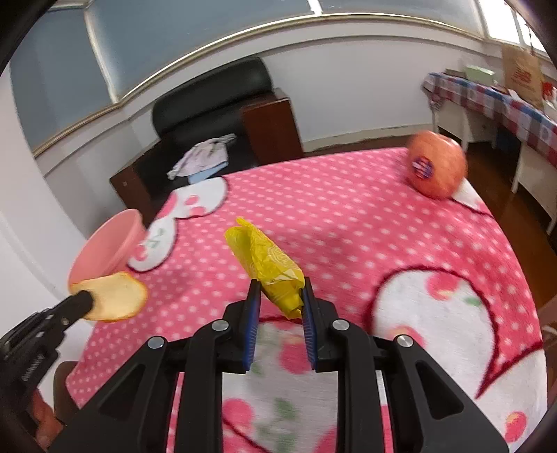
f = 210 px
the spot at (x=159, y=317) camera depth	20 cm
estimated depth of the spot at (x=409, y=116)	129 cm
the spot at (x=206, y=402) z-depth	4 cm
the spot at (x=244, y=260) depth	15 cm
z offset the spot at (x=330, y=213) from the spot at (x=277, y=381)	12 cm
viewer distance to the spot at (x=116, y=205)	115 cm
distance from the spot at (x=159, y=317) to the spot at (x=330, y=213)	23 cm
distance from the spot at (x=116, y=205) to the spot at (x=244, y=260)	149 cm
